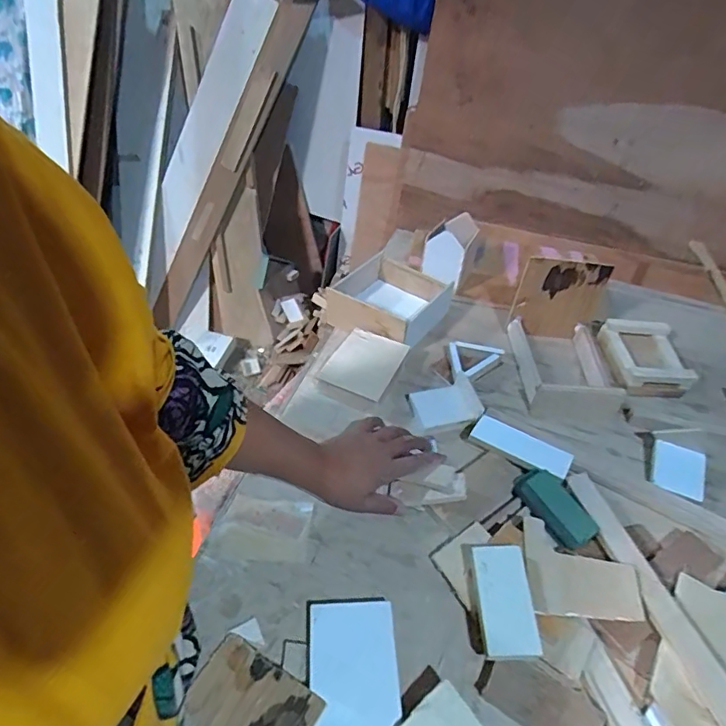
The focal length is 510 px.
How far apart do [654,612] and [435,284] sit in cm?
51.4

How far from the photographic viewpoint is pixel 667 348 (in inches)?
31.35

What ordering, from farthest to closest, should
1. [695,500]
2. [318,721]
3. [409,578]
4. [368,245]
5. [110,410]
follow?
[368,245] → [695,500] → [409,578] → [318,721] → [110,410]

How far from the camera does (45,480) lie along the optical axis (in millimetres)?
207

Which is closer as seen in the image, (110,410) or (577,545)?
(110,410)

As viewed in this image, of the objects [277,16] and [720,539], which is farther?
[277,16]

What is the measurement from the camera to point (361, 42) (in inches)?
50.26

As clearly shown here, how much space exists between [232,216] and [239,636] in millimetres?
1320

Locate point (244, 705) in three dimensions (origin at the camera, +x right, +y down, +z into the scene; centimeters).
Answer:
(-10.1, 29.1, 43.7)

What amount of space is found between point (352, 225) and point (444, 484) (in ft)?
3.769

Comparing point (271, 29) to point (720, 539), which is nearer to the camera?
point (720, 539)

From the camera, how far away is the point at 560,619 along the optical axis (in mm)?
492

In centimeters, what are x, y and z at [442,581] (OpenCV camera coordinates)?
(8.3, 22.8, 53.5)

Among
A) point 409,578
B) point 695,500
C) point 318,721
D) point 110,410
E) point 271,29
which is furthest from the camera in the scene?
point 271,29

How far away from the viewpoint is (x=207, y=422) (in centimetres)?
43.0

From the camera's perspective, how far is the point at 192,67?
1.374 metres

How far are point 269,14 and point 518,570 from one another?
1375 millimetres

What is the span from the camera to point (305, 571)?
0.540 metres

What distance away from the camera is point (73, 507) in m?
0.217

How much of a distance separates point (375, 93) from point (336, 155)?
0.657ft

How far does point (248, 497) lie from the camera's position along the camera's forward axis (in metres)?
0.581

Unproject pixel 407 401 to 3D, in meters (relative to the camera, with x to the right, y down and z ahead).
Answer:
(0.061, 0.053, 0.705)

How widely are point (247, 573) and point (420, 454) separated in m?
0.228
